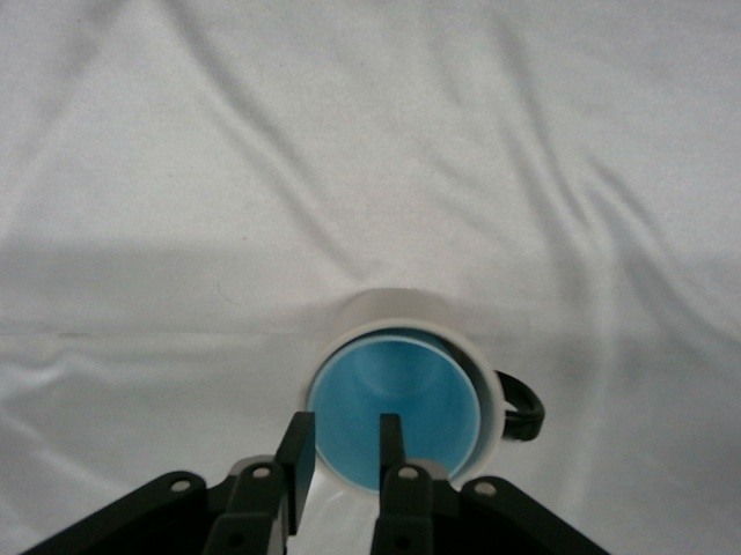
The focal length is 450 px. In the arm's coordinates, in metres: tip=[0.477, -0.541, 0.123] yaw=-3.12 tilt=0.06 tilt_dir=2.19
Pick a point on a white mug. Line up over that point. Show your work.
White mug: at (488, 370)
Going straight down, the gripper lands at: (350, 373)
Offset right in the image: about 0.069 m
Offset up in the image: about 0.010 m
Image right, in the arm's axes = (cos(yaw), sin(yaw)) = (cos(-3.12), sin(-3.12)) = (-1.000, -0.022)
Image up, in the arm's axes = (-sin(yaw), cos(yaw)) = (0.022, -1.000)
Move = offset right * image right + offset up * image up = 0.069 * (-1.000, -0.022) + 0.010 * (0.022, -1.000) = (-0.069, -0.012) m
Goal = tip + move = (0.477, -0.541) + (-0.069, -0.012) = (0.408, -0.553) m
Length of the move = sqrt((-0.069)^2 + (-0.012)^2) = 0.070 m
Already lined up (within 0.02 m)? 0.070 >= 0.02, so no
